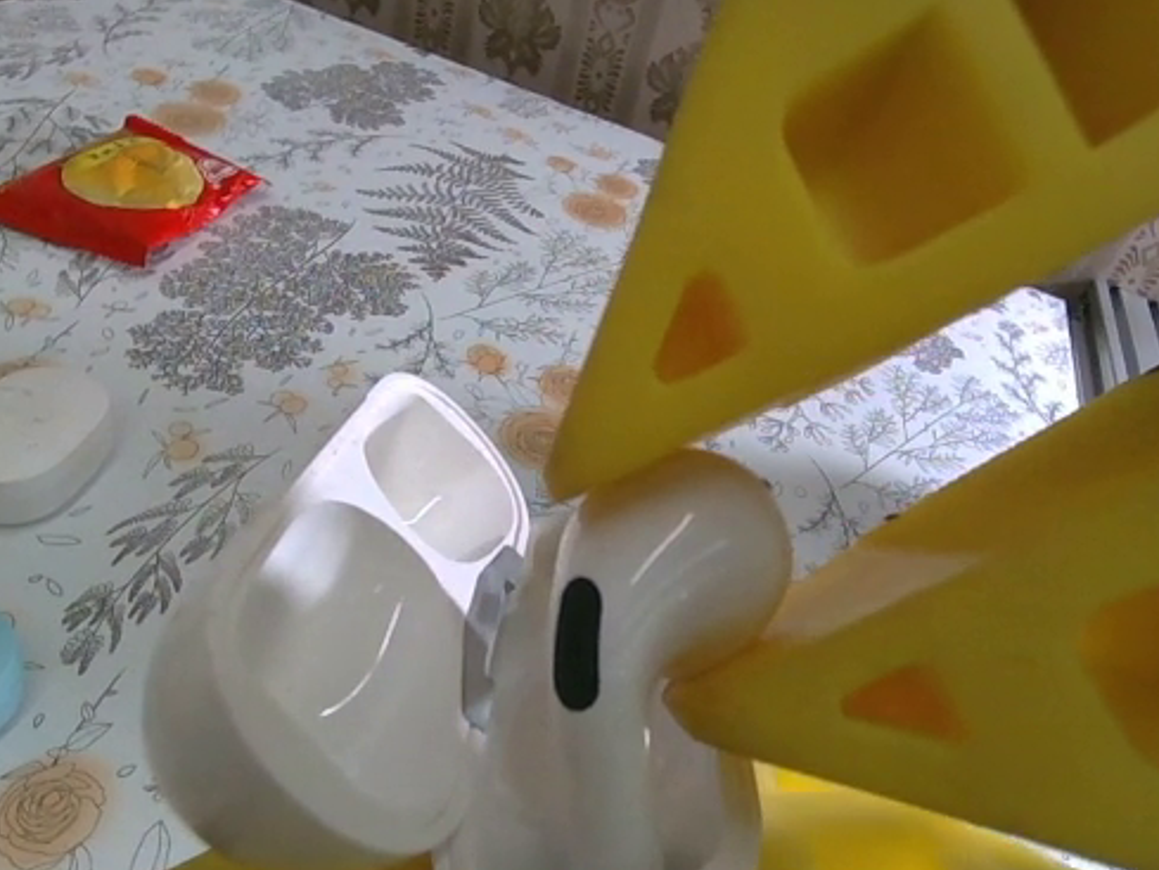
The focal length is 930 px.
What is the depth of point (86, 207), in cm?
41.3
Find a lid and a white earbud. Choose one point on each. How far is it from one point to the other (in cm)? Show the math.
Lid: pixel (306, 709), depth ≈ 5.4 cm
White earbud: pixel (674, 563), depth ≈ 5.5 cm
Difference in the image plane ≈ 2.3 cm
Depth difference = 5.5 − 5.4 = 0.1 cm
Straight-line distance = √(difference in the image plane² + depth difference²) = √(2.3² + 0.1²) = 2.3 cm
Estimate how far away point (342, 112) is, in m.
0.574
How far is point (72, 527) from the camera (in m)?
0.306
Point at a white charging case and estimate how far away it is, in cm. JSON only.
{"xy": [31, 439], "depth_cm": 29.6}
